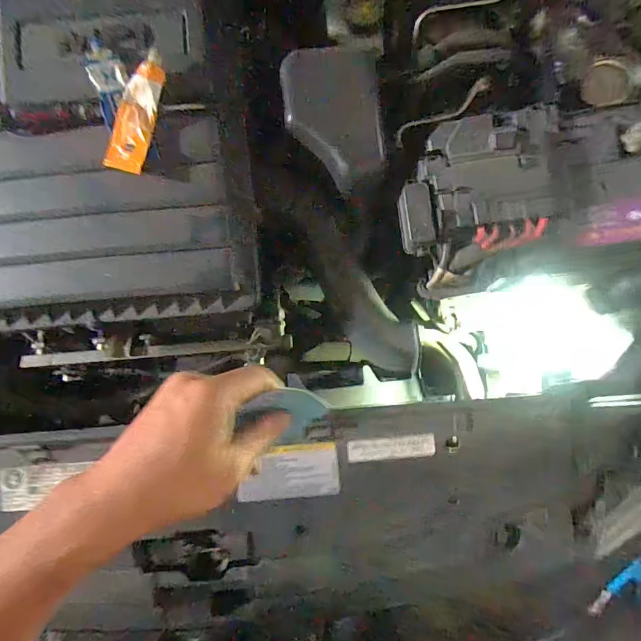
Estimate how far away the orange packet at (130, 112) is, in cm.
39.8
